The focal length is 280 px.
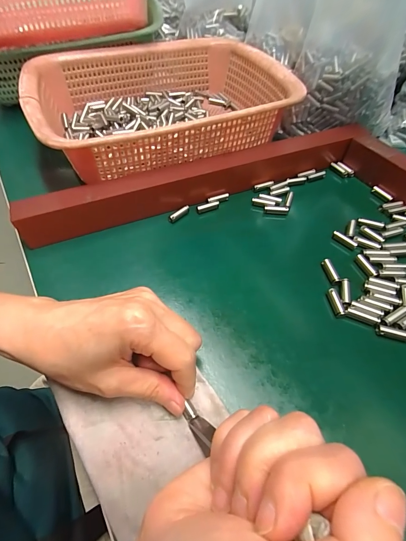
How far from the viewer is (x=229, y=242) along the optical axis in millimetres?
814

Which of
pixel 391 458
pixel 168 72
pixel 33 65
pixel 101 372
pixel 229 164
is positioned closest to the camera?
pixel 101 372

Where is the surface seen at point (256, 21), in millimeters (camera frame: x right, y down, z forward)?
(76, -357, 406)

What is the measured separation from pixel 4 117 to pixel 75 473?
1.594 feet

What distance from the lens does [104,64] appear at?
38.0 cm

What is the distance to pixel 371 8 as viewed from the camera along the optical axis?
1.101ft

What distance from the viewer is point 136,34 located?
0.374 meters

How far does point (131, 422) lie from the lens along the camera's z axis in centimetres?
18.1

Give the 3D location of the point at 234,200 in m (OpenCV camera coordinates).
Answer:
(0.036, -0.079, 0.323)

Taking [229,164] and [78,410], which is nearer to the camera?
[78,410]

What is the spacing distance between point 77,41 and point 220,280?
0.637m

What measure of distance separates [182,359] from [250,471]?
67 mm

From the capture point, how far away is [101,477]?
163mm

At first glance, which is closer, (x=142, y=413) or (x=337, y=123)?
(x=142, y=413)

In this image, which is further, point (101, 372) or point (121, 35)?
point (121, 35)

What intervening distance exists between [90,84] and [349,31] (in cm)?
34.3

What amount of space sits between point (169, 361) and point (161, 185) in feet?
0.580

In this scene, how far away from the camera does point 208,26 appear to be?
41.3cm

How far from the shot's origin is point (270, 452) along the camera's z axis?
10.8 centimetres

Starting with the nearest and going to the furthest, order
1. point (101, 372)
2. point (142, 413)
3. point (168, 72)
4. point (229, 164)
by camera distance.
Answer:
point (101, 372), point (142, 413), point (229, 164), point (168, 72)

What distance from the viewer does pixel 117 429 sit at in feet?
0.585

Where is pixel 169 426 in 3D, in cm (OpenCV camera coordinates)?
(-2.2, 10.1, 18.3)

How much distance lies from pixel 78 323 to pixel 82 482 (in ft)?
0.796
